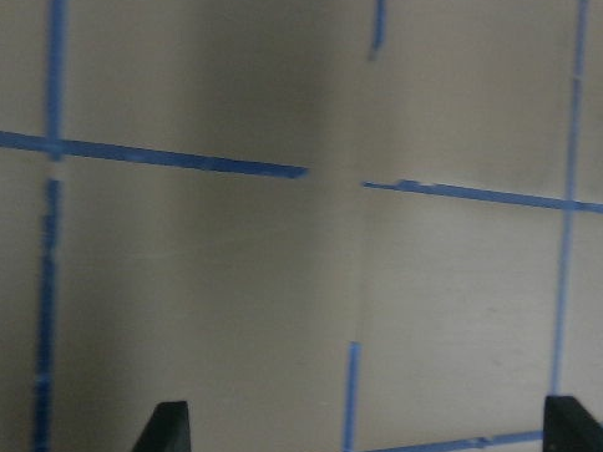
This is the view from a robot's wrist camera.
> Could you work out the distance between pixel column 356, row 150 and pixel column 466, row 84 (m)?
Roughly 0.127m in a straight line.
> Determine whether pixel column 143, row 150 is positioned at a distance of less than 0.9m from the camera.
yes
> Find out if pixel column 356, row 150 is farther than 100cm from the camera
no
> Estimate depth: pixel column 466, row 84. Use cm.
It's about 51.6cm away.
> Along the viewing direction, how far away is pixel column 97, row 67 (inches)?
Maybe 15.4in.
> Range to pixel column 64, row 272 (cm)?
Around 40.0cm.
